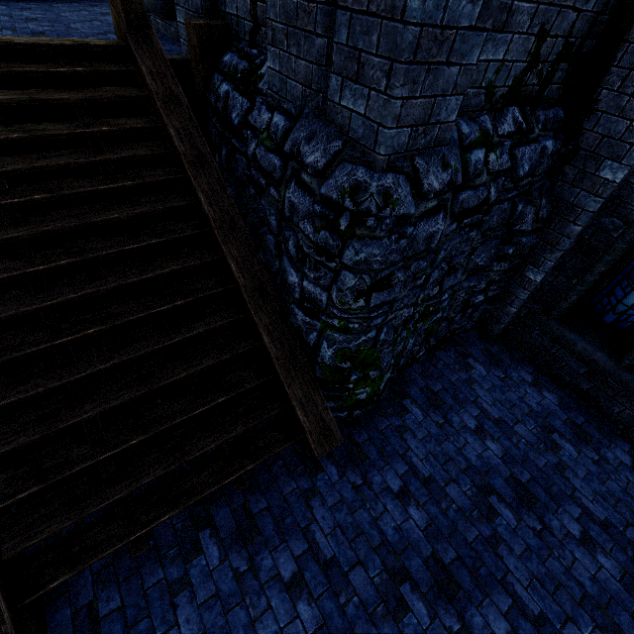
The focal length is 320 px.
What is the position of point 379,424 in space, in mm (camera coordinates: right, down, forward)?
(865, 1478, 4359)

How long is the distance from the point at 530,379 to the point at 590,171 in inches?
121

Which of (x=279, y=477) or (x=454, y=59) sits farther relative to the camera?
(x=279, y=477)

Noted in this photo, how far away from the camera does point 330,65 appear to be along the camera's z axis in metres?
2.68

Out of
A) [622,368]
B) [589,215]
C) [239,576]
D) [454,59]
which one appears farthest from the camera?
[622,368]

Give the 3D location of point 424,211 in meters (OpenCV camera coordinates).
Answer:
(0.97, -0.96, 2.87)

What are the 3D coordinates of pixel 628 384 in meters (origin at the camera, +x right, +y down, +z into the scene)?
(4.22, 0.92, 4.29)

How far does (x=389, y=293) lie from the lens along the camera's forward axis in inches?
131

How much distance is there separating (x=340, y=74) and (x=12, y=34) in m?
6.09

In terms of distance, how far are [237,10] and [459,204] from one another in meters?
3.64

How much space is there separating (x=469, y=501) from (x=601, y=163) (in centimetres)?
423

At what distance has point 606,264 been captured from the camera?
4.07 metres

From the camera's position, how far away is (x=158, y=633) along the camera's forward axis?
9.23 ft

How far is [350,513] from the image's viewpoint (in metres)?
3.59

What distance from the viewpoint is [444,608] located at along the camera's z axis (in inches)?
123

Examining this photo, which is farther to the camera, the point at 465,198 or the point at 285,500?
the point at 285,500

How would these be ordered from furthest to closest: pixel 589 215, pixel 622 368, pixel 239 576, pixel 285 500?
pixel 622 368, pixel 589 215, pixel 285 500, pixel 239 576

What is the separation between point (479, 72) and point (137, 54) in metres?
4.04

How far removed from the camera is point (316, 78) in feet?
8.98

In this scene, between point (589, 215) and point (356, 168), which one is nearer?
point (356, 168)

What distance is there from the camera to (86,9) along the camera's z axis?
7609 millimetres

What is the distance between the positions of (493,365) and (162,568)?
5.22m

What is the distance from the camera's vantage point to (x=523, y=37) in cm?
282
